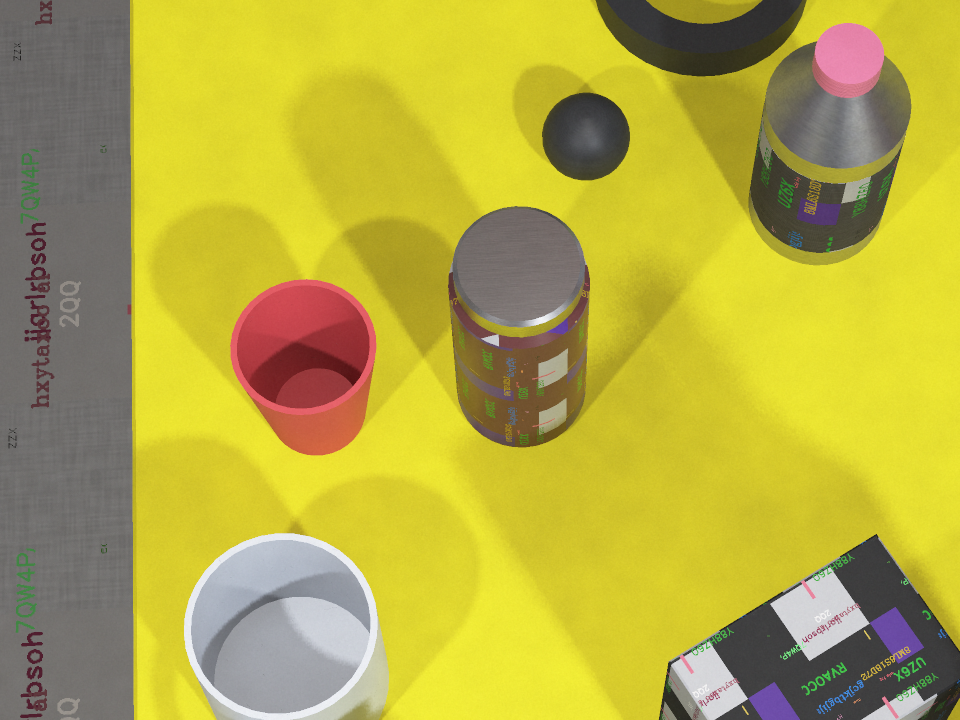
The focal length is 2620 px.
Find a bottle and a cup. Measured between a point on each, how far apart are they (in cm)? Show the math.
Bottle: pixel (828, 147), depth ≈ 116.3 cm
Cup: pixel (306, 363), depth ≈ 124.3 cm
Gap across the image ≈ 25.6 cm
Depth gap = 124.3 - 116.3 = 8.0 cm
Total distance = √(gap across the image² + depth gap²) = √(25.6² + 8.0²) = 26.8 cm
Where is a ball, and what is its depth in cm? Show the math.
Position in the image: (586, 136)
Edges: (542, 137), (629, 137)
Span in the image = 629 - 542 = 87 px
True span ≈ 4.2 cm
Depth = focal length × true span / span in the image = 2620 × 4.2 / 87 = 126.5 cm
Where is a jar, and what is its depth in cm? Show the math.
Position in the image: (519, 325)
Edges: (451, 326), (587, 326)
Span in the image = 587 - 451 = 136 px
True span ≈ 5.9 cm
Depth = focal length × true span / span in the image = 2620 × 5.9 / 136 = 113.7 cm
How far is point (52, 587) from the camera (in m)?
1.85
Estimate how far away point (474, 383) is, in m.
1.18
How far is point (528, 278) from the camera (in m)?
1.10
